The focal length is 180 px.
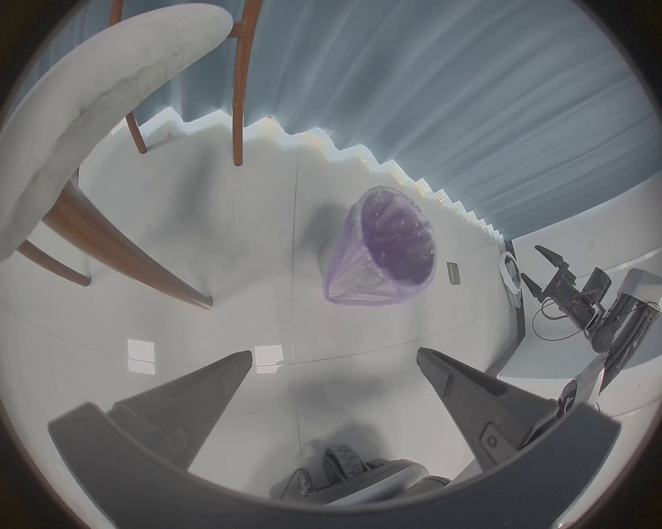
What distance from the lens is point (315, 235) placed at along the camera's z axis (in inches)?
20.70

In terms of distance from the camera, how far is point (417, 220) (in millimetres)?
398

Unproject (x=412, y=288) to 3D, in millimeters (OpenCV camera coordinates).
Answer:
(152, 44, 315)

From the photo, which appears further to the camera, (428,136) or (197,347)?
(428,136)

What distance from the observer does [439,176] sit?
0.764 meters

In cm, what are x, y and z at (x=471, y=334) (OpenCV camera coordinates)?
(77.4, 38.4, 78.7)

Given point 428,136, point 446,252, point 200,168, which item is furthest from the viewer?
point 446,252

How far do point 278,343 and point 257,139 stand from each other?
65.0cm

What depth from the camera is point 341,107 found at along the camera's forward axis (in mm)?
482

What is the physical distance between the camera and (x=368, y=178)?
69.1 centimetres

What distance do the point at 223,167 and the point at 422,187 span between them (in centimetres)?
94.4

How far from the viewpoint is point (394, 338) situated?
0.555 metres

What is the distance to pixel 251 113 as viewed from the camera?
428 mm

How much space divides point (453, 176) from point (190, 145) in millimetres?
1114

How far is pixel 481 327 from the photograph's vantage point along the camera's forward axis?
860mm

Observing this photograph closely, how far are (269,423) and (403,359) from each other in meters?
0.460

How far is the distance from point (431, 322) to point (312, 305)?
0.515 metres

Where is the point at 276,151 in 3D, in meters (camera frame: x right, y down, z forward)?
(-0.187, -0.390, 0.534)

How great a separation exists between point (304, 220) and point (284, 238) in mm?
85

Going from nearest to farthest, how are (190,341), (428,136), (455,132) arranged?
(190,341)
(455,132)
(428,136)

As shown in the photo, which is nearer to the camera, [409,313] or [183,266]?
[183,266]

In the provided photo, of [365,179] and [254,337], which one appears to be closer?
[254,337]

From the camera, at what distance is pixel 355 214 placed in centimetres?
30.0
